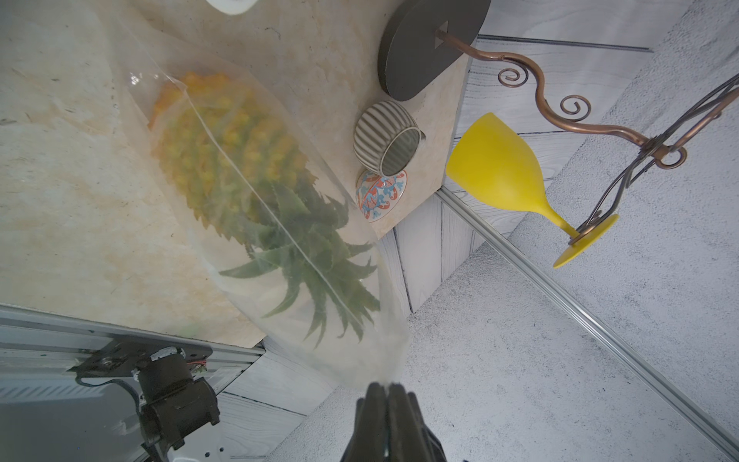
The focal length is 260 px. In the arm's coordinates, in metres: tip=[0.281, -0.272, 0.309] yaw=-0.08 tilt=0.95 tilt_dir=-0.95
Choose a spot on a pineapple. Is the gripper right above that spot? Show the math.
Pineapple: at (239, 195)
Going straight down, the gripper lands at: (105, 31)
Error right in the picture ≈ 0.004 m
Error up in the picture ≈ -0.032 m
Picture right, in the arm's axes = (cos(yaw), sin(yaw)) = (cos(-0.08), sin(-0.08)) = (0.997, -0.080)
Picture up, in the arm's axes = (-sin(yaw), cos(yaw)) = (0.080, 0.997)
Move = error right × picture right + error up × picture up = 0.004 × (0.997, -0.080) + (-0.032) × (0.080, 0.997) = (0.001, -0.032) m
Goal = tip + move = (0.281, -0.272) + (0.001, -0.032) = (0.282, -0.304) m
Length of the move = √(0.001² + (-0.032)²) = 0.032 m
Lined up (within 0.02 m)? 0.032 ≥ 0.02, so no
